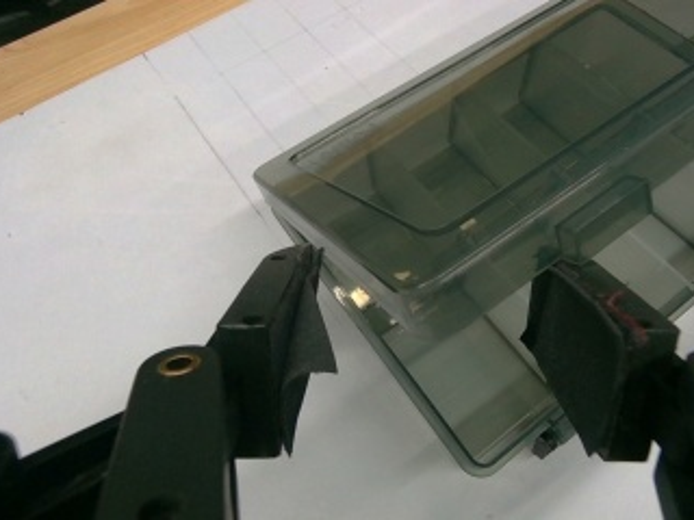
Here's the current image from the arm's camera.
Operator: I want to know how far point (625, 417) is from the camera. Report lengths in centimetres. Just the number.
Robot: 7.2
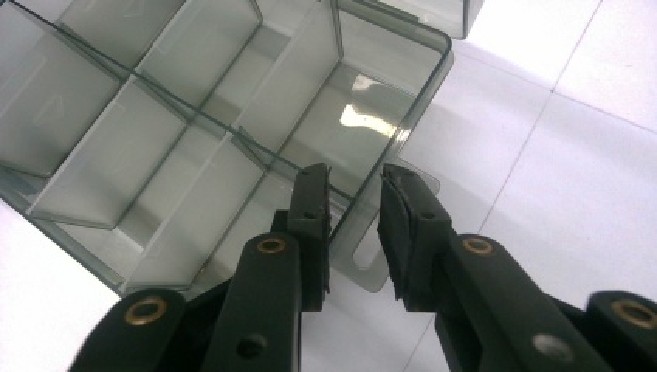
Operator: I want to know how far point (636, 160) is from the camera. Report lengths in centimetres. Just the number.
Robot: 13.4
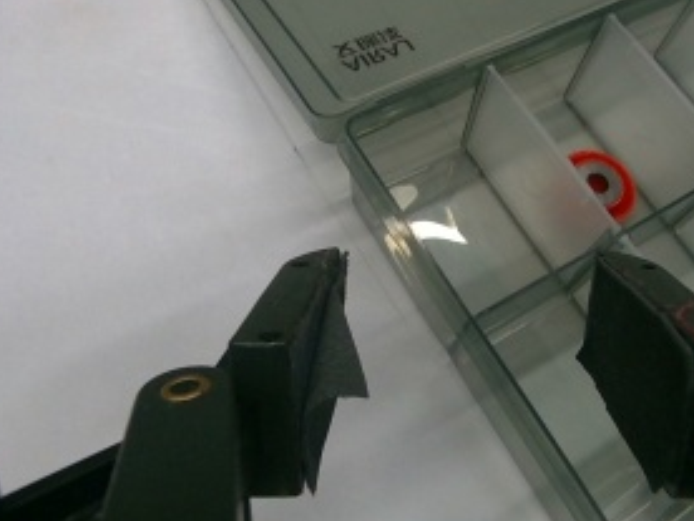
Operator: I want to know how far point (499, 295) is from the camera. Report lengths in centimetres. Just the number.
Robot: 17.4
